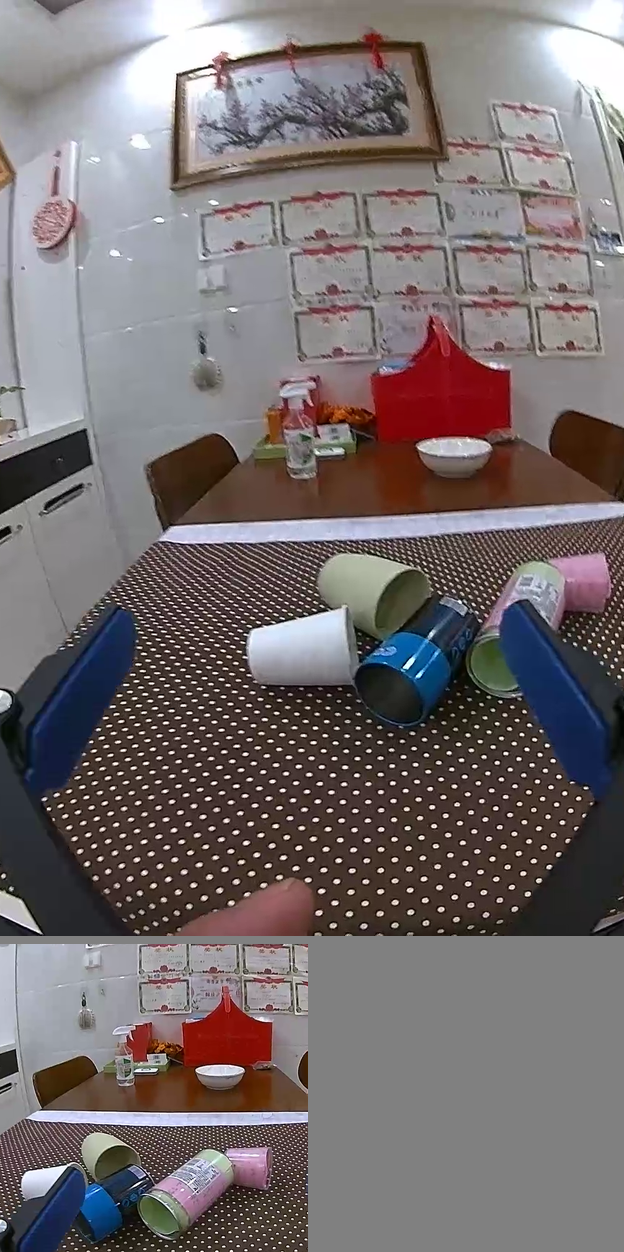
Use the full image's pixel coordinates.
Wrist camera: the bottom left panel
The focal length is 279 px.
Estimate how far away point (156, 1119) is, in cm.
72.4
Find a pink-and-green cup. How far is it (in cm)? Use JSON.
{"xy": [189, 1194], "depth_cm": 33.9}
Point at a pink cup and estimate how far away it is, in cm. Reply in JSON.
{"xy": [252, 1167], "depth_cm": 40.8}
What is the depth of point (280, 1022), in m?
1.47
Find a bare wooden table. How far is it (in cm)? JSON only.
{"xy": [177, 1095], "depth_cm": 92.9}
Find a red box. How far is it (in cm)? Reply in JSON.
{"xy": [227, 1043], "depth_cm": 130.9}
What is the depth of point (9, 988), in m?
1.48
